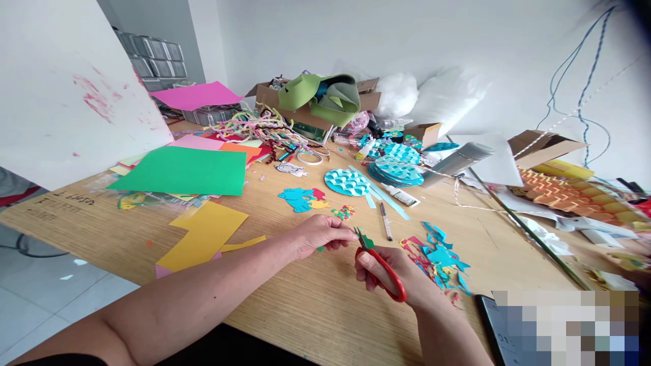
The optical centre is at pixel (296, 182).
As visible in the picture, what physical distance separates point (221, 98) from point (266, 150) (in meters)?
0.359

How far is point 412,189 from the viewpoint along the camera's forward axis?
53.8 centimetres

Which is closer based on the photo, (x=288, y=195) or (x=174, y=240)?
(x=174, y=240)

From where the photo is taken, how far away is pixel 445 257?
13.41 inches

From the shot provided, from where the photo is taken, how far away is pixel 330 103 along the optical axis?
0.436 metres

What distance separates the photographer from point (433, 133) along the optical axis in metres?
0.707

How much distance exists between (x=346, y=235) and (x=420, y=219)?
0.319 meters

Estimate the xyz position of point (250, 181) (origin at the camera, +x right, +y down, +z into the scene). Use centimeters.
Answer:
(-11.9, -0.2, 40.8)

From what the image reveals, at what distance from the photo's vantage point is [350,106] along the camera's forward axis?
0.431 meters

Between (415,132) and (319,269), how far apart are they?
790 millimetres

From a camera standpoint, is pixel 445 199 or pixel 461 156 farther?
pixel 445 199

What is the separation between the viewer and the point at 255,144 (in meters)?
0.523

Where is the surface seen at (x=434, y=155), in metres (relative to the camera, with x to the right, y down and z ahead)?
(0.602, -0.157, 0.697)

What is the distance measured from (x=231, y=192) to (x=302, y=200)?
0.166 meters

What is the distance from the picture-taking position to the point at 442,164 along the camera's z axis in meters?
0.487

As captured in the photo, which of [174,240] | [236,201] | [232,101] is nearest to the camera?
[174,240]

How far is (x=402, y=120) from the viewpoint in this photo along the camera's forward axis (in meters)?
0.811

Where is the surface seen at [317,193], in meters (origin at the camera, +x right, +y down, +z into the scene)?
(0.055, 0.039, 0.421)

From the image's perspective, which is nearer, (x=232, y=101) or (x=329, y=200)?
(x=329, y=200)

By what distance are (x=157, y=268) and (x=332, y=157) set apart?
567mm

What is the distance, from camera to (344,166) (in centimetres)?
55.1

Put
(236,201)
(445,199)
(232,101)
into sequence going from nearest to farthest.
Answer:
1. (236,201)
2. (445,199)
3. (232,101)

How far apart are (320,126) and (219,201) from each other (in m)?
0.467
